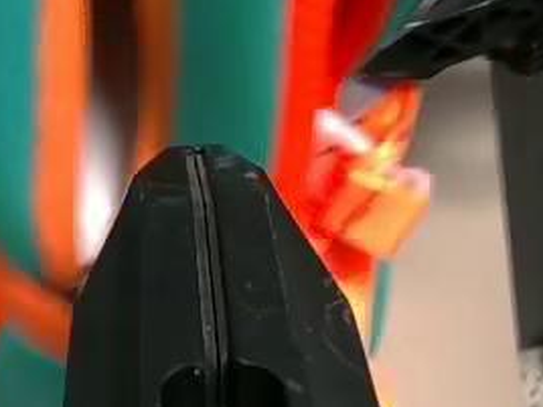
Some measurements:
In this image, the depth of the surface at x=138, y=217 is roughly 9.7 centimetres.
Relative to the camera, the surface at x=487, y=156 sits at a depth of 41.7 centimetres.
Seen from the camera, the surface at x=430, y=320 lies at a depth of 33.9 centimetres.
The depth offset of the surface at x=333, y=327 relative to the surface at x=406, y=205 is -14.9 centimetres.
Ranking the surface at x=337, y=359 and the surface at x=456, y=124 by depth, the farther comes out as the surface at x=456, y=124.
